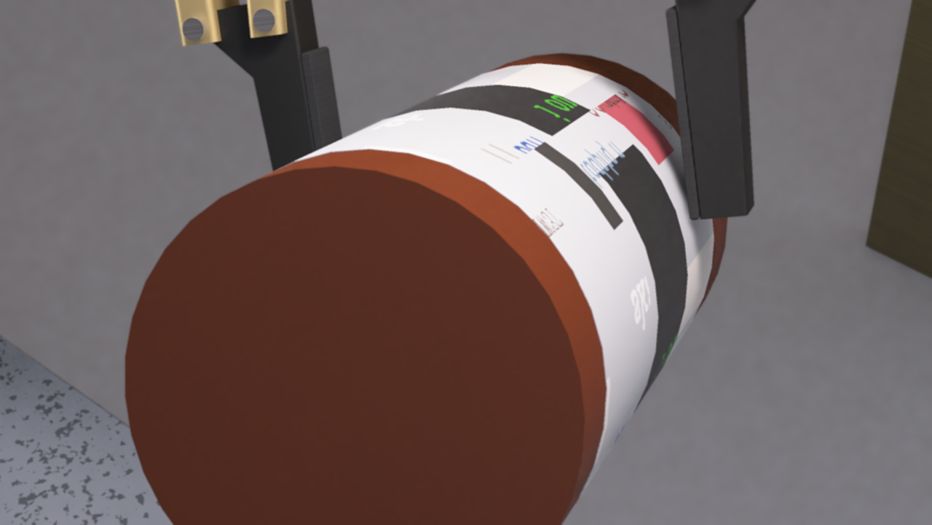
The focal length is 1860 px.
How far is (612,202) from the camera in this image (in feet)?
1.000

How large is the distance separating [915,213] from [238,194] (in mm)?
1868

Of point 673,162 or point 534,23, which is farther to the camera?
point 534,23

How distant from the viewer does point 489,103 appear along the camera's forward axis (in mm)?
320

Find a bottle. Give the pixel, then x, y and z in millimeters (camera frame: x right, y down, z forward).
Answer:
(425, 310), at (-6, 7, 260)

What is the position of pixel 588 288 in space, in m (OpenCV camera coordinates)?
(0.018, 0.004, 0.272)

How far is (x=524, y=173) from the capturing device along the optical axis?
28.4 cm

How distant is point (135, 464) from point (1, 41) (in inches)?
71.89

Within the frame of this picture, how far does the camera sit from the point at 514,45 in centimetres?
244.4

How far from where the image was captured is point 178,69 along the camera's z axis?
2398mm

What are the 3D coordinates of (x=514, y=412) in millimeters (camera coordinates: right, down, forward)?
(7, 21, 260)

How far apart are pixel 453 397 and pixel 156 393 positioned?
4.6cm

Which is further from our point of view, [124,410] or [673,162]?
[124,410]

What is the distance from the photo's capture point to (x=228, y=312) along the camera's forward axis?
0.269 m

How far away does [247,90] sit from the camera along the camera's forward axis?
2.364 metres

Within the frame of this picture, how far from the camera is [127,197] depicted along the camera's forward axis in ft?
7.203

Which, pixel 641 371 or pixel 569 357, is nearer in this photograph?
pixel 569 357
